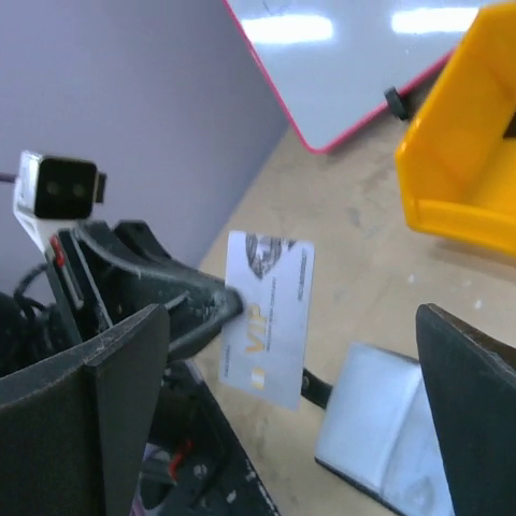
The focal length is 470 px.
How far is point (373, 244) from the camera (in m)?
0.46
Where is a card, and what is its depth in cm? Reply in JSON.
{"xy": [268, 317], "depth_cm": 23.7}
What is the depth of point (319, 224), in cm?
54.4
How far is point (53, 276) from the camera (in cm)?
28.1
